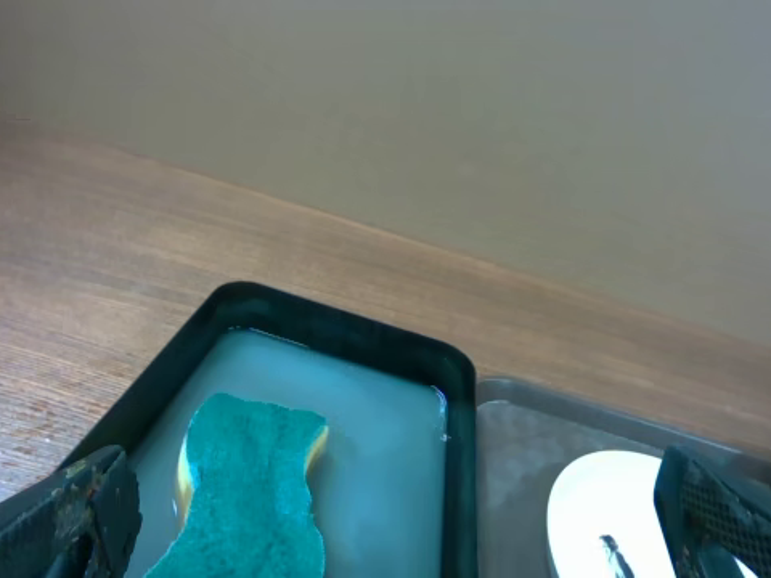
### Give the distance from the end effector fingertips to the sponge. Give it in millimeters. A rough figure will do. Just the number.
192

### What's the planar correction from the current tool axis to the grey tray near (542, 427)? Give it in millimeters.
right by 108, down by 190

